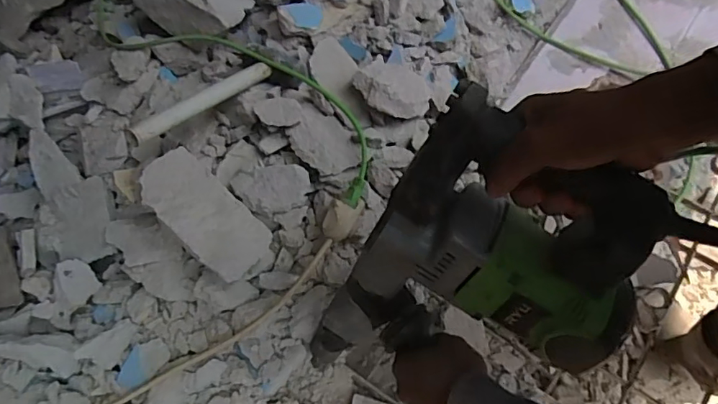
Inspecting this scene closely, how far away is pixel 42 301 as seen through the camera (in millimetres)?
810

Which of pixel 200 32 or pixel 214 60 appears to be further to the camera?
pixel 214 60

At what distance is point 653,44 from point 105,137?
3.111ft

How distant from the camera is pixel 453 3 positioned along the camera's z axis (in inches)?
35.56

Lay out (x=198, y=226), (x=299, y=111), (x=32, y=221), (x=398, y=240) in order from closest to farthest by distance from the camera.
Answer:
(x=398, y=240) → (x=198, y=226) → (x=299, y=111) → (x=32, y=221)

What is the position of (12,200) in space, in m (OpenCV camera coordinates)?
(-0.590, -0.003, 0.883)

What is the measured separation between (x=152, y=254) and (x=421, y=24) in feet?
1.835

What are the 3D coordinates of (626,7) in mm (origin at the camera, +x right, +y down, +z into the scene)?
(498, -361, 963)

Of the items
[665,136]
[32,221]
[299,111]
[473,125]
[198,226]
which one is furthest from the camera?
[32,221]

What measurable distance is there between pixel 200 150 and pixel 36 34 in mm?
574

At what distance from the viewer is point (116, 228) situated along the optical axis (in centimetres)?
77.1

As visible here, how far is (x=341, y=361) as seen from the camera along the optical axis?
0.774 meters

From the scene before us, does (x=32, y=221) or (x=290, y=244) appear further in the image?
(x=32, y=221)

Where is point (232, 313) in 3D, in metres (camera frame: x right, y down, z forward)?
(-0.176, 0.155, 0.717)

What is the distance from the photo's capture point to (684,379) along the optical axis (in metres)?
1.224

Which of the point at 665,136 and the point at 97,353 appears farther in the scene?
the point at 97,353

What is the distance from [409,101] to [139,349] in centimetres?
52.3

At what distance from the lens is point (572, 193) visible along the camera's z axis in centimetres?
39.4

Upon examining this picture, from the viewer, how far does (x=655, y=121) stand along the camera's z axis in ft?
1.132

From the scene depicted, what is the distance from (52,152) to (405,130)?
557mm

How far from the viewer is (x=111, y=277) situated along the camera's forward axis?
82.7 centimetres

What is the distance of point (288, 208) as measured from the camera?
0.752 meters

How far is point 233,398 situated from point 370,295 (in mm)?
280
